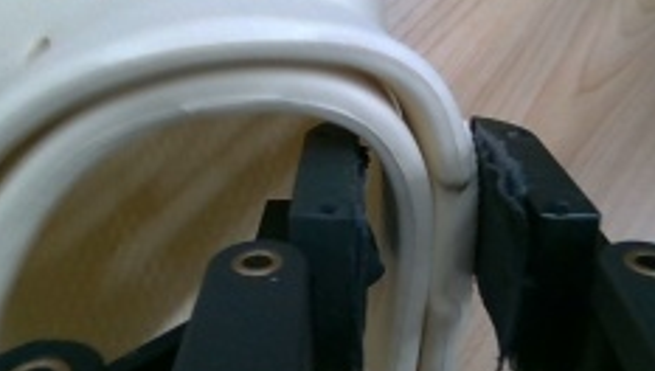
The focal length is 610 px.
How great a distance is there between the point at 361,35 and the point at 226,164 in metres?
0.098

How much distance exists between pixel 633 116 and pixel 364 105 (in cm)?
15.3

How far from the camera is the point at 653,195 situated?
0.651 ft

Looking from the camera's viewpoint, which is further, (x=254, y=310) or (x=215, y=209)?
(x=215, y=209)

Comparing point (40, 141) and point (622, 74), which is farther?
point (622, 74)

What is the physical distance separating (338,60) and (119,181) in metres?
0.104

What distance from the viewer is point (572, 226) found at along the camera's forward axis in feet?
0.248

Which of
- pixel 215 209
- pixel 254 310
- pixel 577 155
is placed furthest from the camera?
pixel 577 155

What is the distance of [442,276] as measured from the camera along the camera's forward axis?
102 millimetres

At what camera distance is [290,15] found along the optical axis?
0.087 meters

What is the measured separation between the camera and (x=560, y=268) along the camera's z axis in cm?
7.7

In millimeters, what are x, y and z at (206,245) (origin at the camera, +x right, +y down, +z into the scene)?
(-34, 17, 173)

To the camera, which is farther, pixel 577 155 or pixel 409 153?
pixel 577 155

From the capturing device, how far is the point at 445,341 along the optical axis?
0.113 meters

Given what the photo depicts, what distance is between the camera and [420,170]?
0.094 meters

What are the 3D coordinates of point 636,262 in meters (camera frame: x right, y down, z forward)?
(0.038, 0.009, 0.073)

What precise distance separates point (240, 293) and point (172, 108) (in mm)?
30

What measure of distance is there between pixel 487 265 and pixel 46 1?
8.3cm

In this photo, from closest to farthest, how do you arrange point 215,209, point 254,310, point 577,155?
point 254,310, point 215,209, point 577,155

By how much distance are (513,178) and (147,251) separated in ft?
0.373

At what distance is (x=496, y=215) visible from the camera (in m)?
0.089

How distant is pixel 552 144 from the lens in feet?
0.645

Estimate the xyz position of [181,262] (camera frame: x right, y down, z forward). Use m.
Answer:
(-0.040, 0.021, 0.171)
